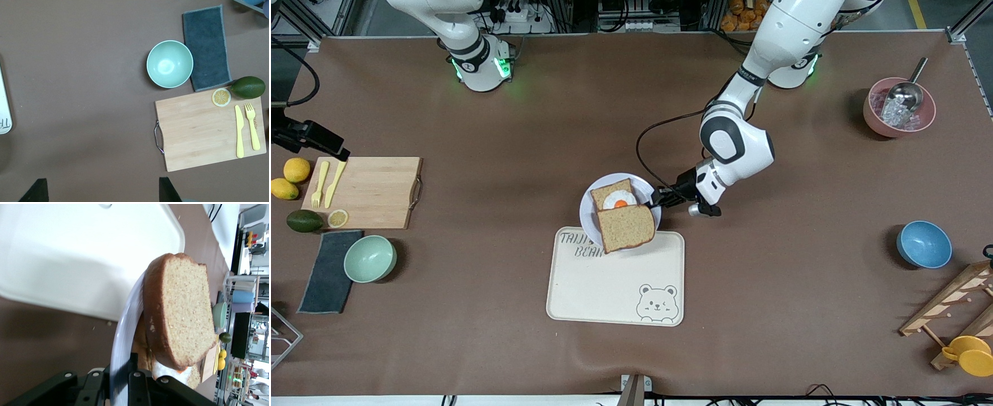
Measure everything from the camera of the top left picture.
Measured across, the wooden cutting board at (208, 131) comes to 12.8 inches.
